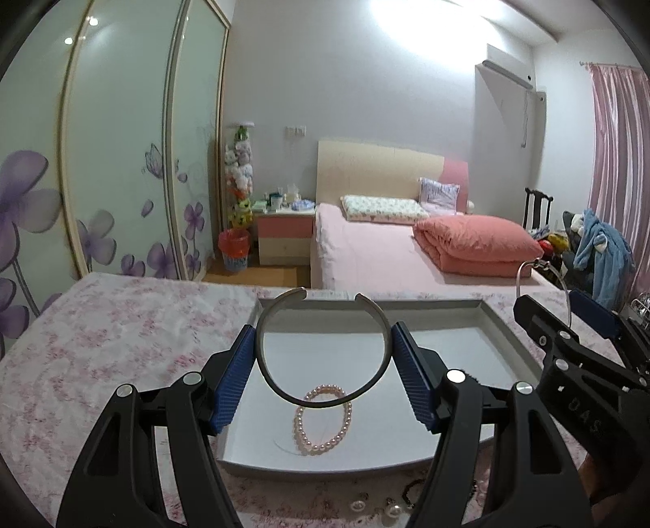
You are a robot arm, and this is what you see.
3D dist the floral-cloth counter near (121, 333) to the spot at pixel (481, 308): 1.7 ft.
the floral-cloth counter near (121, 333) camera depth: 0.8 ft.
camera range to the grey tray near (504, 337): 0.9 ft.
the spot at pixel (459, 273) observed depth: 3.8 ft.
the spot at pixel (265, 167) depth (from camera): 6.7 ft.
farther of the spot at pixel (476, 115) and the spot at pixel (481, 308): The spot at pixel (476, 115).
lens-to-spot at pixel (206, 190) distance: 5.9 ft.
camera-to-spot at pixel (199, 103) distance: 4.6 ft.
